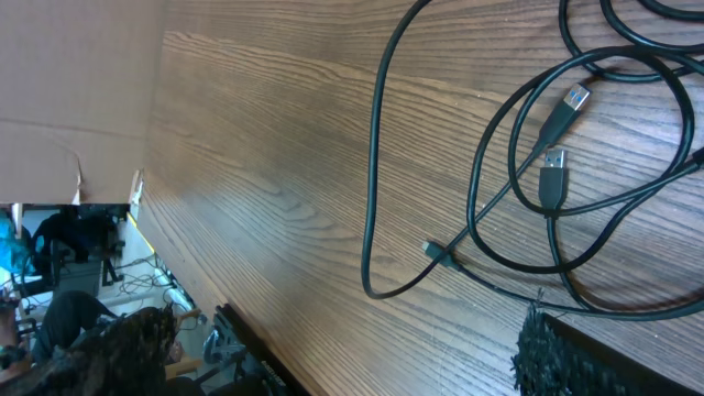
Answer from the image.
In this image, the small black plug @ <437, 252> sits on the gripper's right.
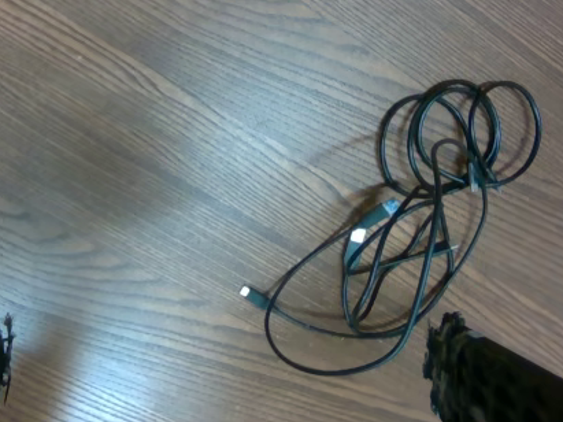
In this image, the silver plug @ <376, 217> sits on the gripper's right.
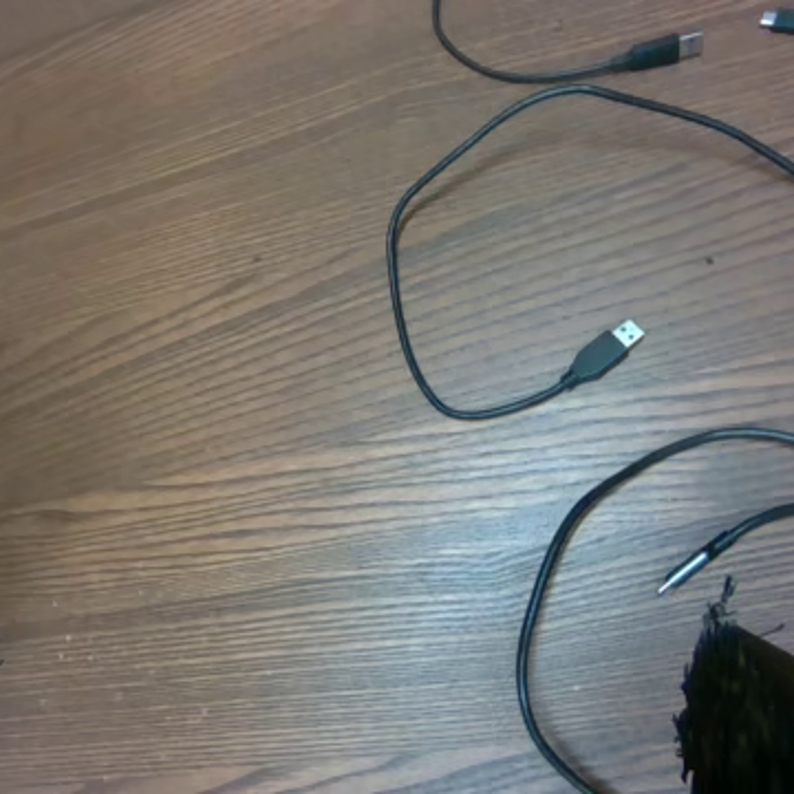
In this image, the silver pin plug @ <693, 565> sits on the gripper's right.
